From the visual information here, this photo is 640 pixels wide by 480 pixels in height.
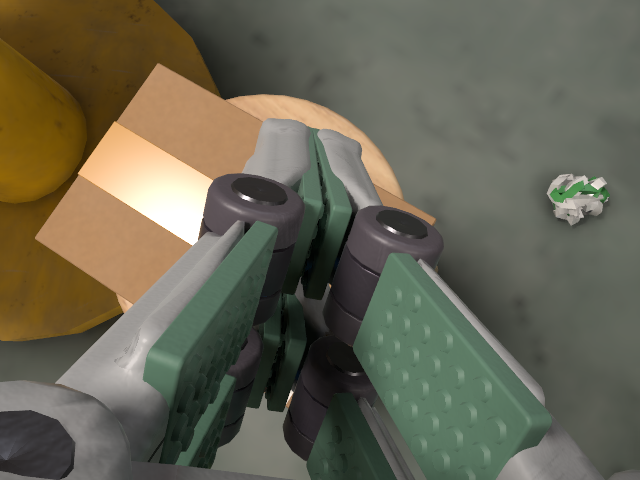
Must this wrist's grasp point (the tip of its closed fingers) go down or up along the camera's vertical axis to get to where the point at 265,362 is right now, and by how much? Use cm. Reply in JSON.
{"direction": "down", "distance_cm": 2.4}

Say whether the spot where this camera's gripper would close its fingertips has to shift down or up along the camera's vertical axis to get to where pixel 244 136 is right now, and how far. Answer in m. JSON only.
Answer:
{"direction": "up", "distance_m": 0.076}

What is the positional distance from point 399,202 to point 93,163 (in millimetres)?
225

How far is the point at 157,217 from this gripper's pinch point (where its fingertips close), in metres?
0.273

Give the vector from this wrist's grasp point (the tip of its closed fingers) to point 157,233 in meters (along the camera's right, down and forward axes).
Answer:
(-0.108, -0.006, 0.249)

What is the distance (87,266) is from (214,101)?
150 mm

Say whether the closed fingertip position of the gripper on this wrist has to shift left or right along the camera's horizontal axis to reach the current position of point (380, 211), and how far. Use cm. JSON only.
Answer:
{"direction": "right", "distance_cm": 1.8}

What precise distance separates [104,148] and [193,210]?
85 millimetres

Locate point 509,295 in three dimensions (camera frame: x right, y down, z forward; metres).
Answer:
(0.324, 0.095, 0.911)

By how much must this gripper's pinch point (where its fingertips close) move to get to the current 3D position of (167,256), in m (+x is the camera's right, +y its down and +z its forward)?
(-0.099, 0.011, 0.245)

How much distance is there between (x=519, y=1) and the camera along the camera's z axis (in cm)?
101.8

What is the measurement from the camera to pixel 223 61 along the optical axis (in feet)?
3.439

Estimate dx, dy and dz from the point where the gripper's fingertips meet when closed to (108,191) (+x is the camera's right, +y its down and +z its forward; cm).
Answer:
(-14.6, -3.6, 25.8)

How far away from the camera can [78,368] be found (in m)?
0.051

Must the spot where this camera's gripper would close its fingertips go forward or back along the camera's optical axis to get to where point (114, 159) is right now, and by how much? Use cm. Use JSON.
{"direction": "forward", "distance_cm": 26.2}

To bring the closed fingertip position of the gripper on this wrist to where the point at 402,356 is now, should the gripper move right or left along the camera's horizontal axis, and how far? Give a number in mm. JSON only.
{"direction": "right", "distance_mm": 20}

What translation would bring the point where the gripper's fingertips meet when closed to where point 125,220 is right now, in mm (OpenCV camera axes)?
(-132, -15, 253)

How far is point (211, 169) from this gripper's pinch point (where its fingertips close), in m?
0.270

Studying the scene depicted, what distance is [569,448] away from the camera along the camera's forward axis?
0.061 m

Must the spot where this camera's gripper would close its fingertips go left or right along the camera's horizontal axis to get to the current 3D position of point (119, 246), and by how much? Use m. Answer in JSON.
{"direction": "left", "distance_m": 0.135}
